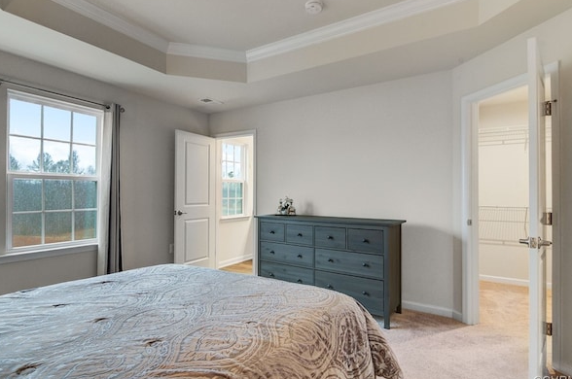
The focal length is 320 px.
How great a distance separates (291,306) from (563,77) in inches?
91.7

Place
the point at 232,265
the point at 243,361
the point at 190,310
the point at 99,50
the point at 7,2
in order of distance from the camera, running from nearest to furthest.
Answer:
the point at 243,361
the point at 190,310
the point at 7,2
the point at 99,50
the point at 232,265

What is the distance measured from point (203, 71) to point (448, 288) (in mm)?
3276

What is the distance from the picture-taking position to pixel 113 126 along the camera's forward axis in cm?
349

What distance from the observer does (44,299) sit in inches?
59.9

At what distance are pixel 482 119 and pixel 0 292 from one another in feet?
19.0

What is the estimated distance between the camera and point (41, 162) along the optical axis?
119 inches

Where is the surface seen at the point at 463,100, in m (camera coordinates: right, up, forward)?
(1.65, 0.83, 2.99)

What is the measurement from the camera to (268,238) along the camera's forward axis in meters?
3.65

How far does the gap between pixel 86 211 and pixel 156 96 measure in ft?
5.22

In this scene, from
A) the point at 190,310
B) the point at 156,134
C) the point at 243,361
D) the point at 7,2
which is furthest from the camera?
the point at 156,134

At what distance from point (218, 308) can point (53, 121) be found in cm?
291

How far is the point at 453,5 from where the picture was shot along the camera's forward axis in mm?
2396

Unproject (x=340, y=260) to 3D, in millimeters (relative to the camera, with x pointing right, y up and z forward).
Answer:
(535, -696, 3140)

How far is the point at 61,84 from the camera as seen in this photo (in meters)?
3.12

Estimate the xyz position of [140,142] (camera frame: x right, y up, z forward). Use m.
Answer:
(-1.78, 0.58, 3.90)

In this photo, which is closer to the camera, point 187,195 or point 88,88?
point 88,88

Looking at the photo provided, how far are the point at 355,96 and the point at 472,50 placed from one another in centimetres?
124

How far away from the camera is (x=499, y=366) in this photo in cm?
223

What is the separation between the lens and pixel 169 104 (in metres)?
4.28

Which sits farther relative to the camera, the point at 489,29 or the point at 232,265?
the point at 232,265

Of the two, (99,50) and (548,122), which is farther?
(548,122)

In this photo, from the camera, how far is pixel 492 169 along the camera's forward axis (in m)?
4.43
